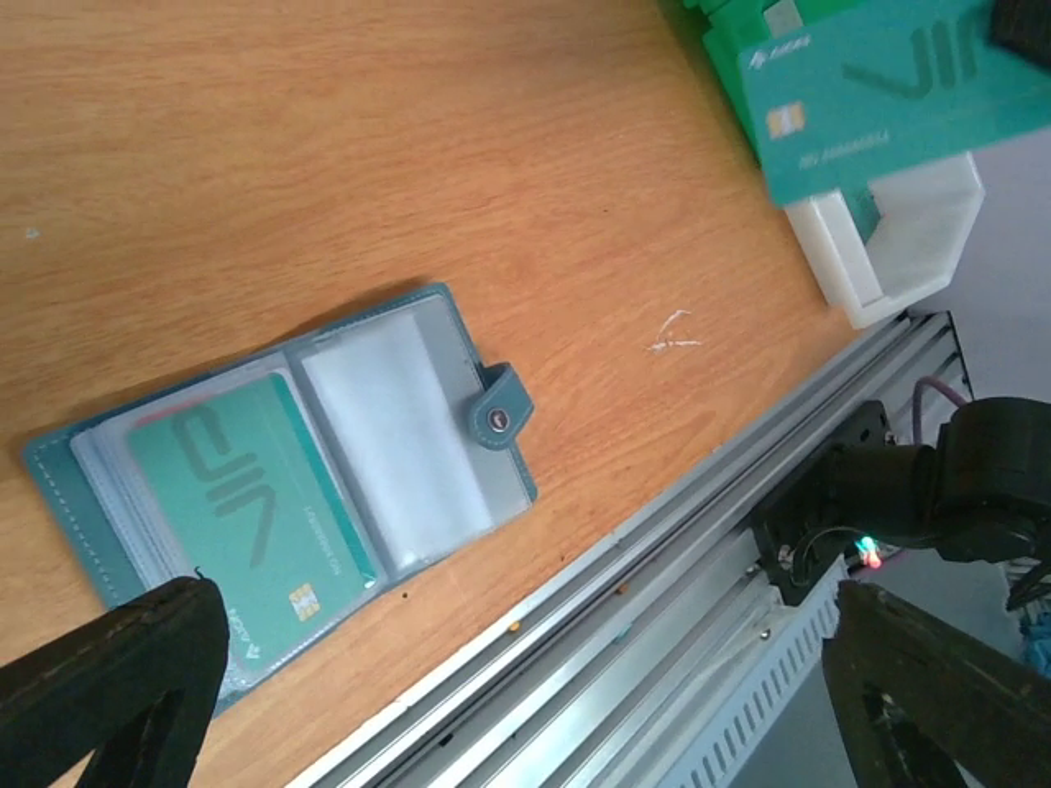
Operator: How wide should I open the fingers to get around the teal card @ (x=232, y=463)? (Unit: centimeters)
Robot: Around 5.1 centimeters across.
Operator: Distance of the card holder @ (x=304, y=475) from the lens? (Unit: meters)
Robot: Roughly 0.225 meters.
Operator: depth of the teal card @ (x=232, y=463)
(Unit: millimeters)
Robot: The depth is 210 millimeters.
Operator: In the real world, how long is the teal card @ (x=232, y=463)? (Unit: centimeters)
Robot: I'd say 8.8 centimeters.
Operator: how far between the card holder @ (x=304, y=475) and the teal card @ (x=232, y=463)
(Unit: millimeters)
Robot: Approximately 25 millimeters.
